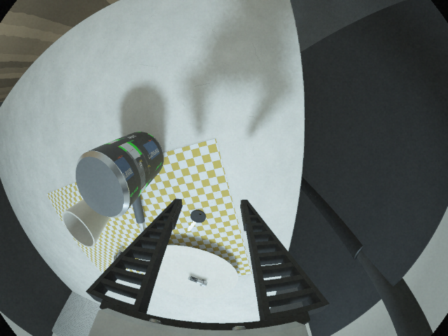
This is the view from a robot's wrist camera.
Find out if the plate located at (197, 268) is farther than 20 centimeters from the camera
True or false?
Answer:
true
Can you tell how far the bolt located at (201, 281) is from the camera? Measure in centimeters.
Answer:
32.4 centimeters
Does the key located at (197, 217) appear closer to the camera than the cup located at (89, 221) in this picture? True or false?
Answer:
false
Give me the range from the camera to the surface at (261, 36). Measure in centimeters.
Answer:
17.0 centimeters
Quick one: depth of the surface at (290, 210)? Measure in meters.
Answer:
0.267 meters
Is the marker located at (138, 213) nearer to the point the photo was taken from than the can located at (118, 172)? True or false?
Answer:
false
